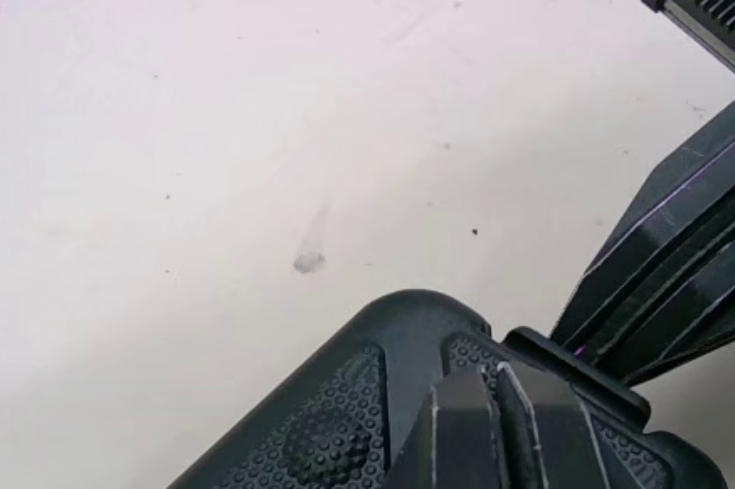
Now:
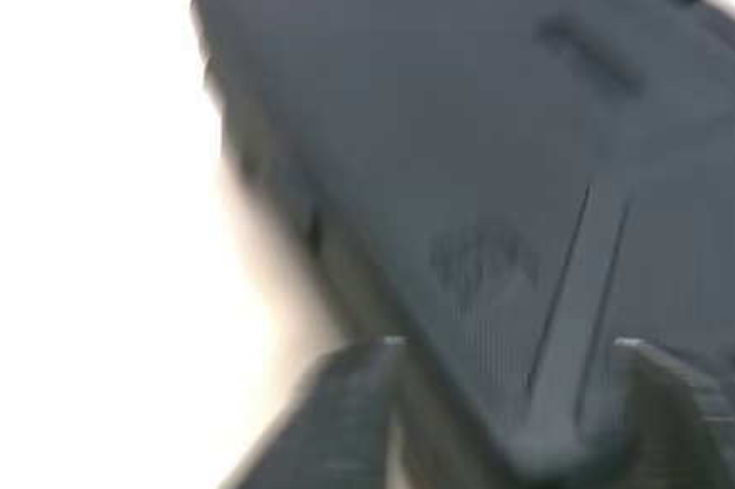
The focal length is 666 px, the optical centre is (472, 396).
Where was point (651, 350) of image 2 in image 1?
moved
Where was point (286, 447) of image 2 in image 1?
on the gripper
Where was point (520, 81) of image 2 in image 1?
out of view
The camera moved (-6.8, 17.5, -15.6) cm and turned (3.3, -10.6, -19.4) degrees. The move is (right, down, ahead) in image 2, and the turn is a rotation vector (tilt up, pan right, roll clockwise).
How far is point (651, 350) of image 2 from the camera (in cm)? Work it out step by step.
Same point in image 1: it moved, so can't triangulate
Estimated depth ≈ 8.7 cm
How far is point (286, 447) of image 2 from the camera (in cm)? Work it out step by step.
Same point in image 1: it moves with the camera, so can't triangulate
Estimated depth ≈ 6.6 cm
